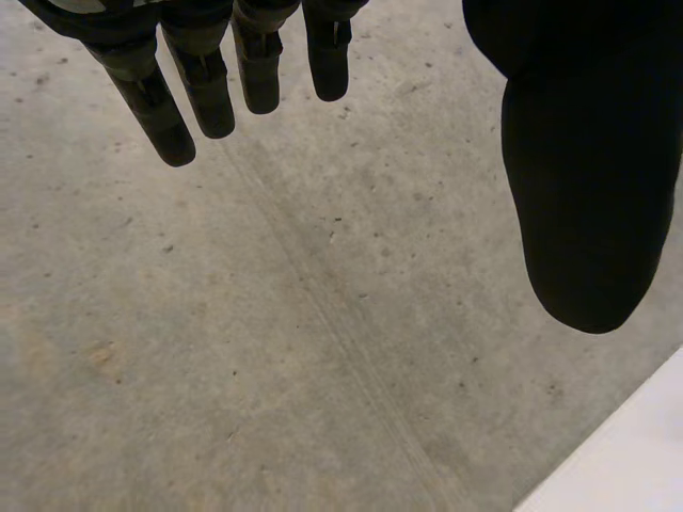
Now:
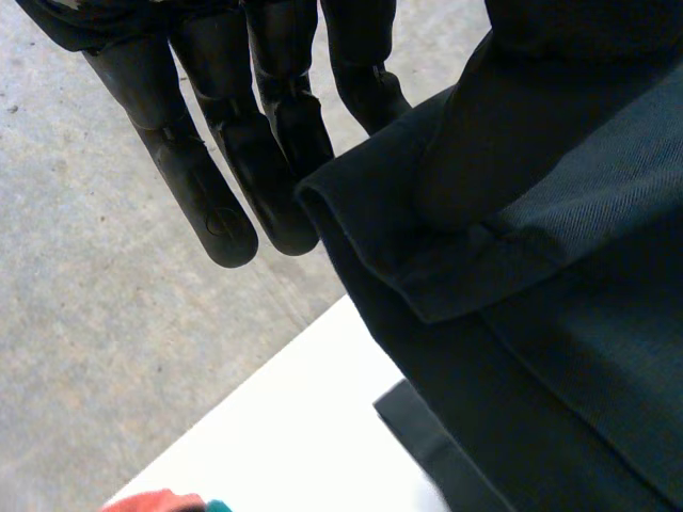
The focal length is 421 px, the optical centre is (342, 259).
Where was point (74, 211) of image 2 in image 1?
[205, 362]
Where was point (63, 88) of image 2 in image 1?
[218, 227]
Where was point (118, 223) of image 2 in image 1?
[251, 379]
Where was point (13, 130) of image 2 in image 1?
[163, 270]
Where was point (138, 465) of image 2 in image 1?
out of view
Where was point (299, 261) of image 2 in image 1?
[462, 444]
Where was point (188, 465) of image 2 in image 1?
out of view
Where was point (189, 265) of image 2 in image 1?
[326, 439]
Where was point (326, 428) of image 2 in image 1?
out of view
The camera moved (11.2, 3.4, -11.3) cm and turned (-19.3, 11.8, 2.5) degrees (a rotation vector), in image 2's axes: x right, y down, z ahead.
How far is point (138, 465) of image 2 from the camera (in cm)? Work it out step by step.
In image 1: out of view, so can't triangulate
Depth ≈ 59.6 cm
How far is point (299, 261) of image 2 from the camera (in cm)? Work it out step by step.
In image 1: (462, 444)
Lens distortion: small
Corrected for the turn = (462, 444) rotated by (19.3, -11.8, -2.5) degrees = (370, 285)
Disparity in x = 370 - 299 = 71 px
Pixels from centre = 370 - 342 = 28 px
Depth = (focal length · move right - pixels from centre · move ahead) / disparity = (421 · 11.2 - 28 · (-11.3)) / 71 = (4715.2 - (-316.4)) / 71 = 5031.6 / 71 = 70.9 cm
